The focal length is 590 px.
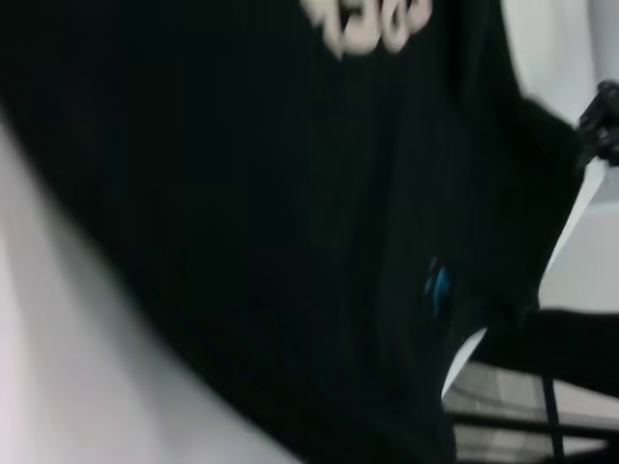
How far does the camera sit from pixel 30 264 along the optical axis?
15.5 cm

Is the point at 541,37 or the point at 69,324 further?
the point at 541,37

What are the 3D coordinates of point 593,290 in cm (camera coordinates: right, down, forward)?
(58.1, 11.1, 119.2)

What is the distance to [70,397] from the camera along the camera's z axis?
161 mm

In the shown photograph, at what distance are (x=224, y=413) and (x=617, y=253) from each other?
1140mm

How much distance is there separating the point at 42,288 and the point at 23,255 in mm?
10

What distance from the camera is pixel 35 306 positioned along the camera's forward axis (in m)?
0.155

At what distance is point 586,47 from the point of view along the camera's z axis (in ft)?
2.424

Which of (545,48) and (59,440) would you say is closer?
(59,440)

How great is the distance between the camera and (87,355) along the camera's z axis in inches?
6.54

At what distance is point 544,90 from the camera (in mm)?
571

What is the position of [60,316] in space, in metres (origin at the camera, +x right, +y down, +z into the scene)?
(-0.065, 0.022, 0.161)

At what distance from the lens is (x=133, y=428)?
0.176 m

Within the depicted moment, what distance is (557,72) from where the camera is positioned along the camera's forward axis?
611 mm

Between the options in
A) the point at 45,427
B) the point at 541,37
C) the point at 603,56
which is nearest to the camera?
the point at 45,427

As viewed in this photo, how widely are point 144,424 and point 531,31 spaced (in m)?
0.512

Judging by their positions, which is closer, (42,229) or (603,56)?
(42,229)

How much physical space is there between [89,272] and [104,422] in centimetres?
4.3

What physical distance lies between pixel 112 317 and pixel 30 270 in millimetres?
28

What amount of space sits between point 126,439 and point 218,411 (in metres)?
0.037

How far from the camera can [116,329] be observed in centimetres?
17.4

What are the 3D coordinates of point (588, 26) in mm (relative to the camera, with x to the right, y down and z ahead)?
(363, -266, 756)

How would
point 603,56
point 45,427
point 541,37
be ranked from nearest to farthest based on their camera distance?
point 45,427 < point 541,37 < point 603,56
